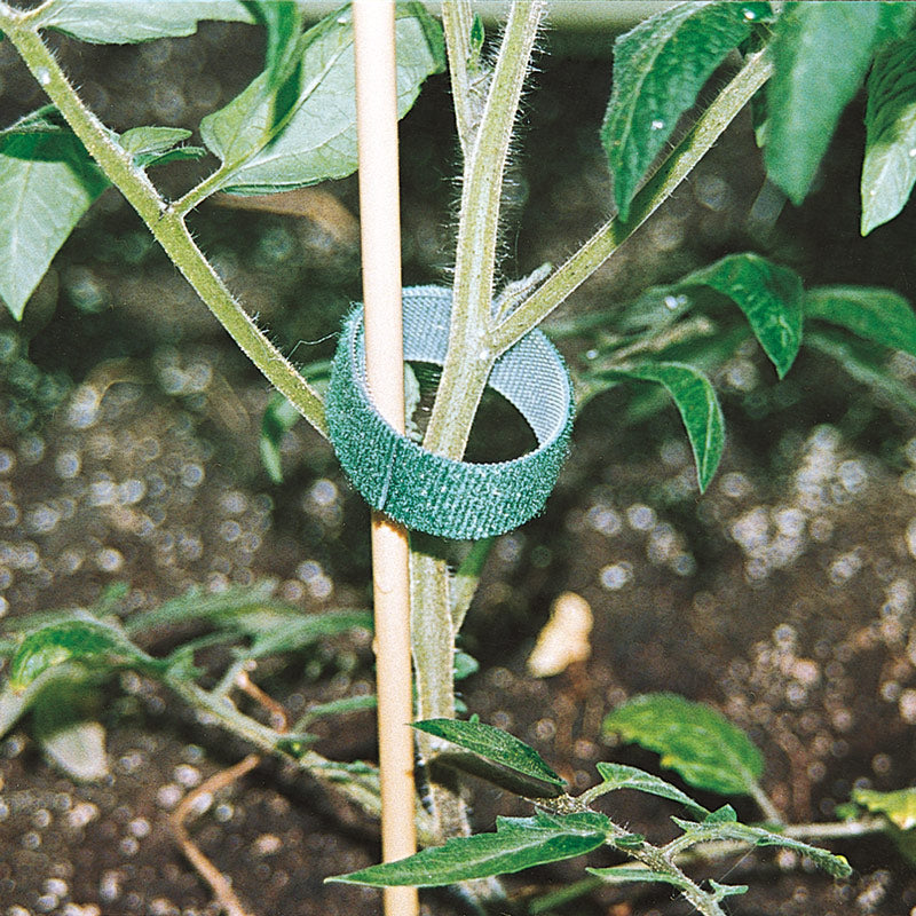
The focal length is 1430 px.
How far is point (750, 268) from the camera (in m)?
0.351
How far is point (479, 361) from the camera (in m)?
0.324
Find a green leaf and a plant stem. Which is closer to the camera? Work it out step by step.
Green leaf: at (491, 851), depth ≈ 28.5 cm
Plant stem: at (639, 205), depth ≈ 31.5 cm
Depths: 28.5 < 31.5
Answer: green leaf
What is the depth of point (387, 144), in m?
0.300
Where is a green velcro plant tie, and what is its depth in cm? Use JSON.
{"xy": [435, 474], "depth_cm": 30.6}
